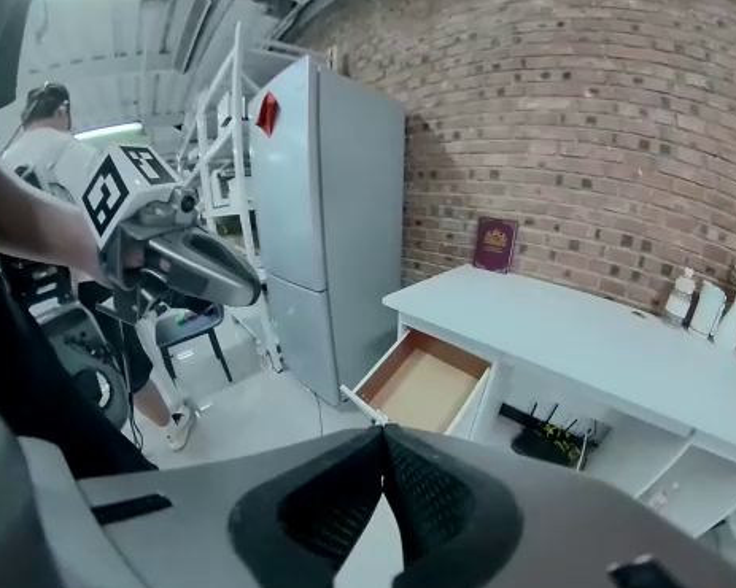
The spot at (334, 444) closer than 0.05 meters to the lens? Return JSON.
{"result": false}
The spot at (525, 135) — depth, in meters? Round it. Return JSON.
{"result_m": 0.72}
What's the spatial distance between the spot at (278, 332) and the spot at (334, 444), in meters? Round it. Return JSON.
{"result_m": 1.35}
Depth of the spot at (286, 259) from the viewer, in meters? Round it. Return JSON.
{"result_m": 1.01}
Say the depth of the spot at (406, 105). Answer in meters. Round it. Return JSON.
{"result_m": 1.02}
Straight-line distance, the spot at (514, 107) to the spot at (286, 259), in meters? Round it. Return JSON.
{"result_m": 1.11}
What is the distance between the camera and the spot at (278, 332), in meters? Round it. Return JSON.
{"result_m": 1.34}
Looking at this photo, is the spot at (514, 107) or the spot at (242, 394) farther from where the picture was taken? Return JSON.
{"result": "spot at (242, 394)"}
